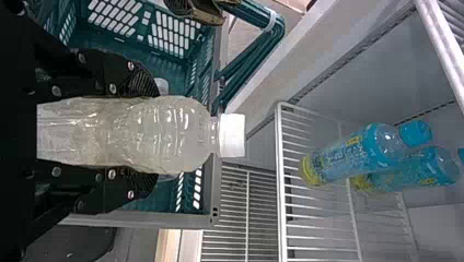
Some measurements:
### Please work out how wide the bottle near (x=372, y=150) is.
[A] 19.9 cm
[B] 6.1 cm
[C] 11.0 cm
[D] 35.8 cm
B

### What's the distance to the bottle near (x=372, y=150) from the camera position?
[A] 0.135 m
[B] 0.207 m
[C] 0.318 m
C

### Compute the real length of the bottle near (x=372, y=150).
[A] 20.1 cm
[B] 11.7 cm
A

